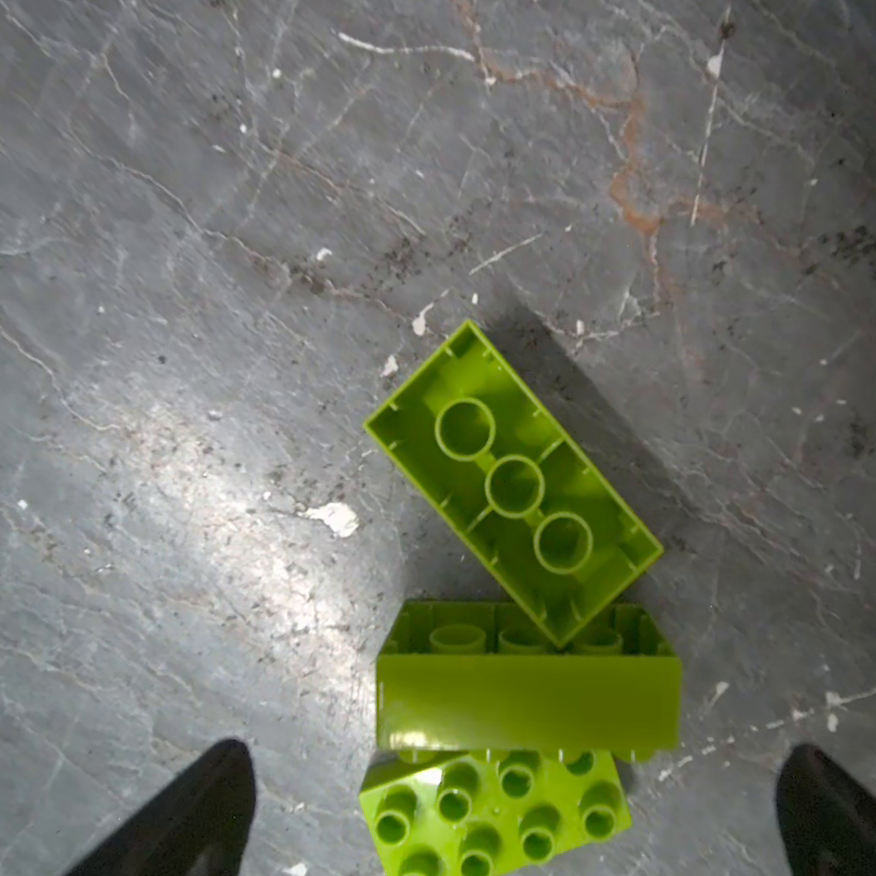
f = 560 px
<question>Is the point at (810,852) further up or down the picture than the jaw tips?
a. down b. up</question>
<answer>a</answer>
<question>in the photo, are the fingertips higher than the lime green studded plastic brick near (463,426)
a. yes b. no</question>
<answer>b</answer>
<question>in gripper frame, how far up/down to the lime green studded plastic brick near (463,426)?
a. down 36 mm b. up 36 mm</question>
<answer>b</answer>
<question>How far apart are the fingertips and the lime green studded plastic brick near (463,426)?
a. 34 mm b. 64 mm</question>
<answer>b</answer>
